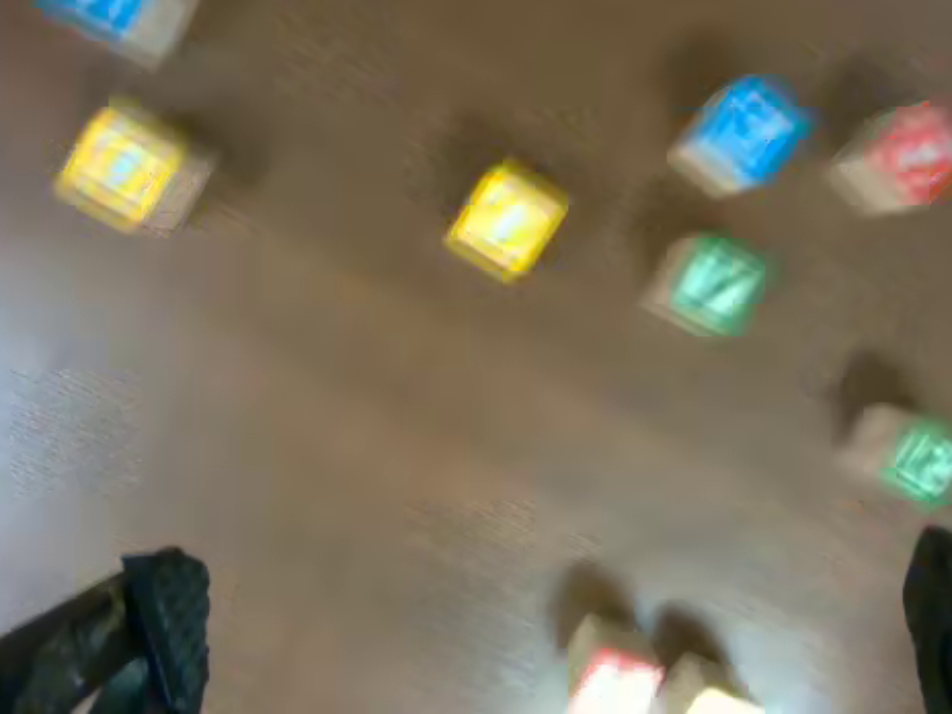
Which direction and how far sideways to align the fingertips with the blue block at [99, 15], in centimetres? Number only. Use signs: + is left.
15.0
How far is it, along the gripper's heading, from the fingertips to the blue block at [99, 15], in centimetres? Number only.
18.3
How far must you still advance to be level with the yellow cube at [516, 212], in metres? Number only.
0.175
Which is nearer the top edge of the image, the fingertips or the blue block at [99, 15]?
the blue block at [99, 15]
